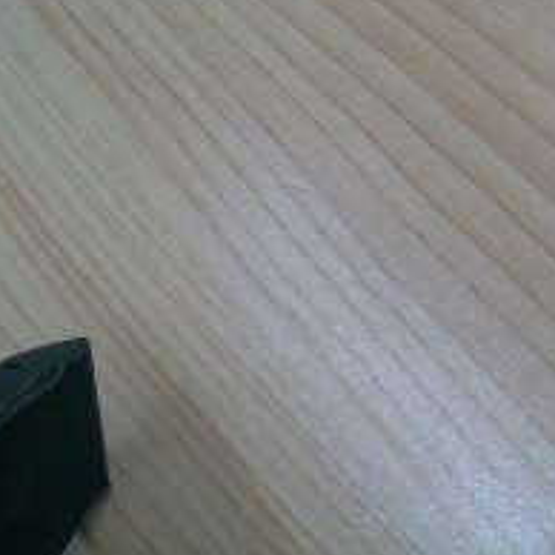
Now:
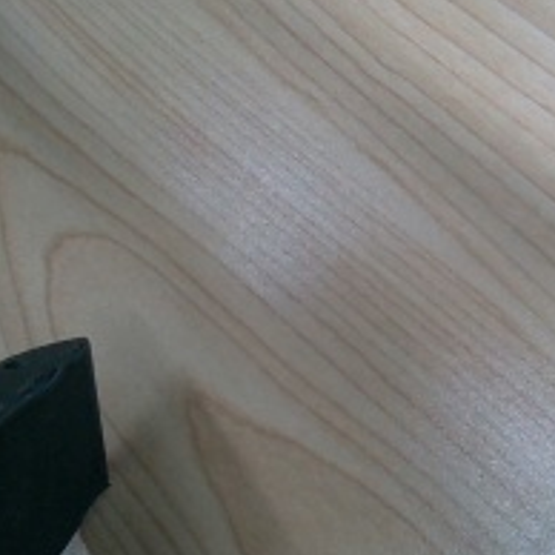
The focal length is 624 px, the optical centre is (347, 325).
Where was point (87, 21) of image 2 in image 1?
[35, 195]
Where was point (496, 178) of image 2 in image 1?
[520, 449]
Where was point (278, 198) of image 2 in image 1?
[248, 470]
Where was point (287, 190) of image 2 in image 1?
[259, 457]
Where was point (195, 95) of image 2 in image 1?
[156, 309]
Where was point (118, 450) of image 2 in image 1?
moved
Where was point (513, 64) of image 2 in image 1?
[545, 275]
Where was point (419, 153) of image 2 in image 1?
[425, 406]
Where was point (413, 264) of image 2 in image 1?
out of view
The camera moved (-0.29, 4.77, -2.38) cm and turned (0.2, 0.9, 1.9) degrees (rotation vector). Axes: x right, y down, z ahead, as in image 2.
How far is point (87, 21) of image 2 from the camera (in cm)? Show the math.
Same point in image 1: (35, 195)
Lens distortion: small
Without the rotation = (35, 195) rotated by (-0.2, -0.9, -1.9) degrees = (19, 207)
Disparity in y = 207 - 21 = 186 px
Pixels from centre = 207 - 325 = -118 px
Depth = (focal length · move down - pixels from centre · move ahead) / disparity = (624 · 4.77 - (-118) · (-2.38)) / 186 = (2976.48 - 280.84) / 186 = 2695.64 / 186 = 14.5 cm
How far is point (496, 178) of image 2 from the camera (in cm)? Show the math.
Same point in image 1: (520, 449)
Lens distortion: small
Without the rotation = (520, 449) rotated by (-0.2, -0.9, -1.9) degrees = (514, 445)
Disparity in y = 445 - 178 = 267 px
Pixels from centre = 445 - 325 = 120 px
Depth = (focal length · move down - pixels from centre · move ahead) / disparity = (624 · 4.77 - 120 · (-2.38)) / 267 = (2976.48 - (-285.6)) / 267 = 3262.08 / 267 = 12.2 cm
